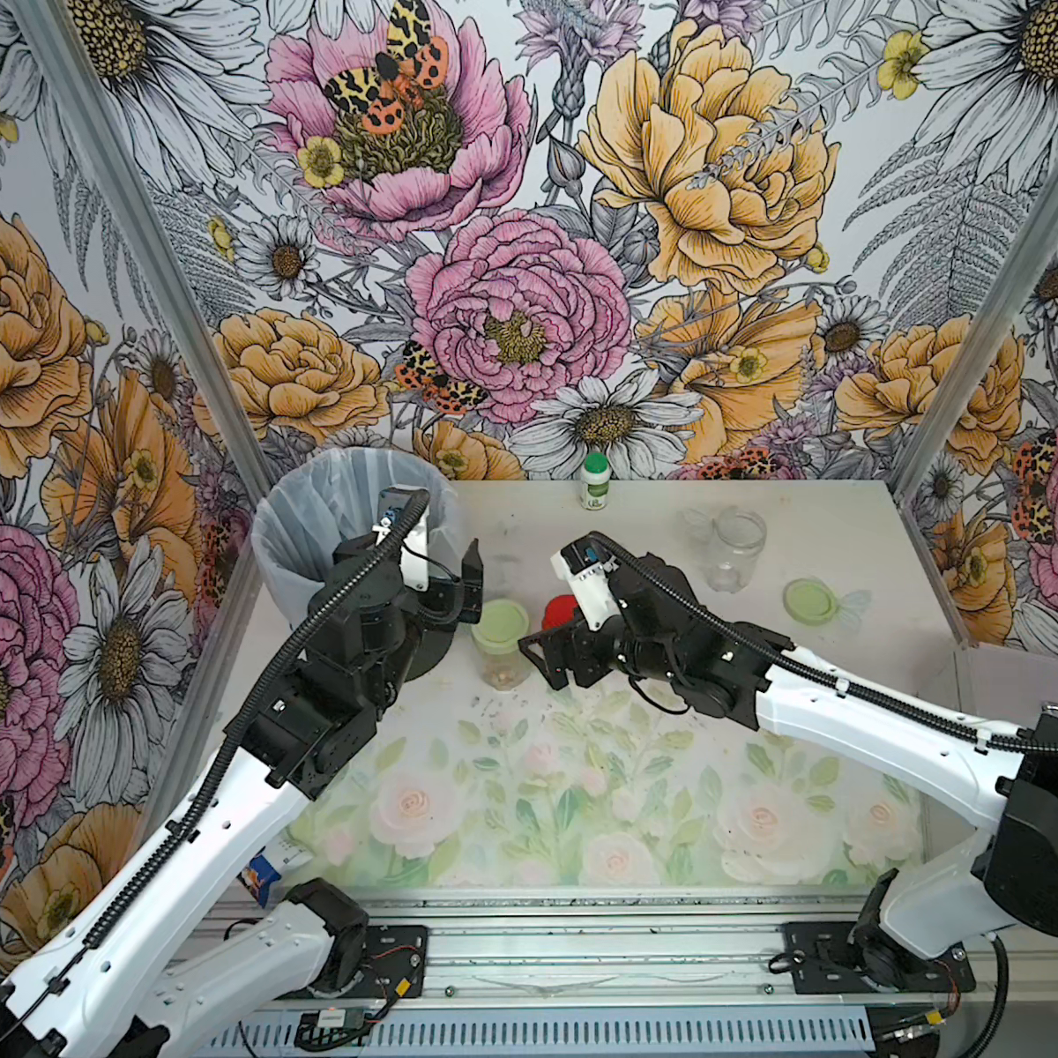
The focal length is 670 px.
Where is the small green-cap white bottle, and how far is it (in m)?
(594, 492), 1.167 m
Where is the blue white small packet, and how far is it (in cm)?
(257, 875), 78.6 cm
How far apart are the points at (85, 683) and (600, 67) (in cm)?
94.8
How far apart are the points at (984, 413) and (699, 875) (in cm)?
82.0
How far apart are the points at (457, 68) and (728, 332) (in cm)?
51.6
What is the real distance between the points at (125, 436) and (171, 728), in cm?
42.5
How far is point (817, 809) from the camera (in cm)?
86.9
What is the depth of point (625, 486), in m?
1.263
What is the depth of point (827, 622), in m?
1.053
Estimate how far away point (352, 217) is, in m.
0.903
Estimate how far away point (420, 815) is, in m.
0.863
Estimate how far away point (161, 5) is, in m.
0.729
